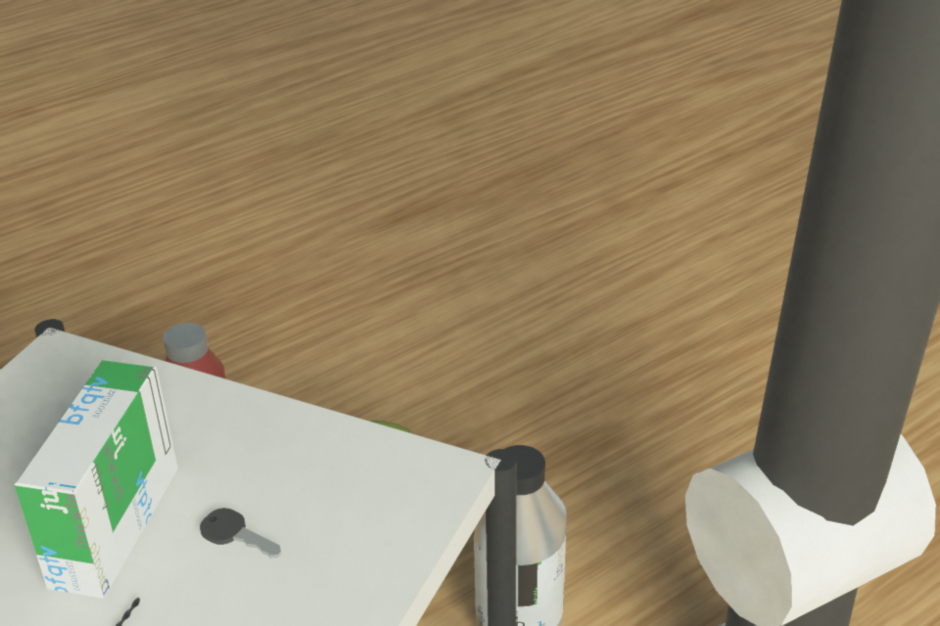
### Measure how far point (565, 472) and the key at (235, 530) are from each other. (in cm)
approximately 38.6 centimetres

### is the box at (98, 478) closer than 100 centimetres to the camera
yes

### Hey, which is nearer the camera, the key at (235, 530) or point (87, 325)?
the key at (235, 530)

### which one closer to camera, point (98, 185) or point (565, 472)?
point (565, 472)

### I'd like the distance from the camera to point (533, 539). (in cm)
approximately 78.5 centimetres

### Does the gap between the lens and point (283, 607) exceed 140 centimetres?
no

### Depth-wise, point (17, 536) or point (550, 481): which comes first?
point (17, 536)

### What is the distance between point (17, 536) and the box at (98, 478), measured point to point? (in cm)
approximately 8.5 centimetres

